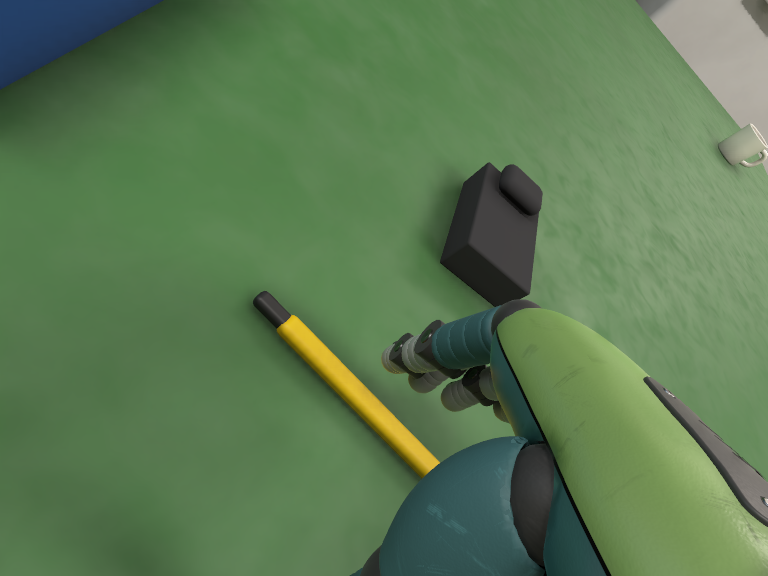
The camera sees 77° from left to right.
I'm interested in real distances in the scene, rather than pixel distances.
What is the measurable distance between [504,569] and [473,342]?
7.2 centimetres

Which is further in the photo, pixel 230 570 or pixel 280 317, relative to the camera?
pixel 280 317

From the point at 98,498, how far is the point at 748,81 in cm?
264.6

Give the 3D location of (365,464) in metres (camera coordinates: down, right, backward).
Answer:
(0.085, -0.009, -0.234)

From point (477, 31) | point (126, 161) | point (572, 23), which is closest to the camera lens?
point (126, 161)

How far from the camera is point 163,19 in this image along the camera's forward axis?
0.920ft

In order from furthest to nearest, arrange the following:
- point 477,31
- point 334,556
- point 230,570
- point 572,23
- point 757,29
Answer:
point 757,29
point 572,23
point 477,31
point 334,556
point 230,570

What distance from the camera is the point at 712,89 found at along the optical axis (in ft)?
6.845

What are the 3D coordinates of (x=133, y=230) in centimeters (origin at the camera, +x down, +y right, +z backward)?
(-2.6, -11.2, -21.5)

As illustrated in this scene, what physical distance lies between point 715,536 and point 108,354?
0.641 feet

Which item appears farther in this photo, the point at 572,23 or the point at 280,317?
the point at 572,23

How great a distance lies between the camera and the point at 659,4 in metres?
1.978

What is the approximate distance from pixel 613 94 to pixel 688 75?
82.1 cm

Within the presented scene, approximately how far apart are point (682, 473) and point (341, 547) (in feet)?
0.560

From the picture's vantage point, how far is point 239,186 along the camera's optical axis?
0.261 metres

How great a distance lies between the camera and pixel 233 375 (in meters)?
0.214

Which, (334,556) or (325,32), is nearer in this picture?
(334,556)

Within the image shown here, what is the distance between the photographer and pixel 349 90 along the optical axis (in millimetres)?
360

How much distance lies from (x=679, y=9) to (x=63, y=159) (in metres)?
2.400

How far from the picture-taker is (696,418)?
98mm

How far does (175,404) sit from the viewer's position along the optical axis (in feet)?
0.638

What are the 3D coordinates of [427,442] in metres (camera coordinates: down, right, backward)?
(0.084, 0.024, -0.262)

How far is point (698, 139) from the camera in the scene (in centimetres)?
107.3
